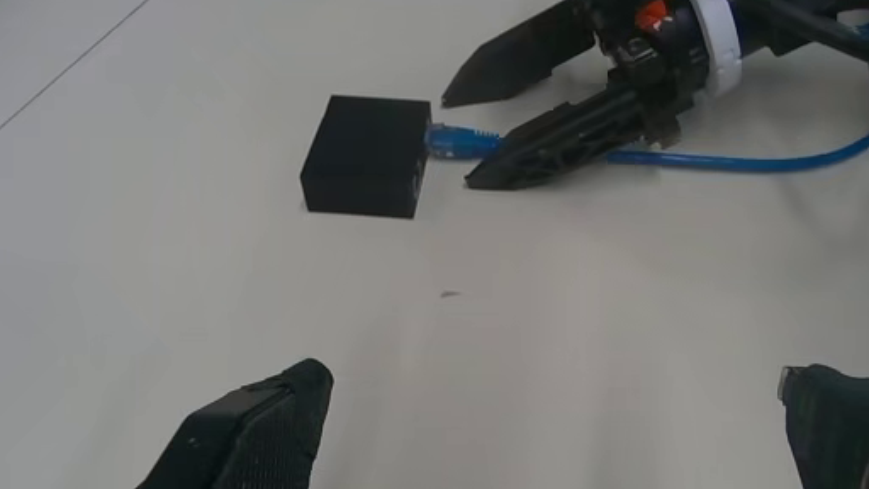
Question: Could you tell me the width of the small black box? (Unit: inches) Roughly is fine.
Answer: 2 inches

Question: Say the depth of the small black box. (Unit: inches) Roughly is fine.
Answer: 10 inches

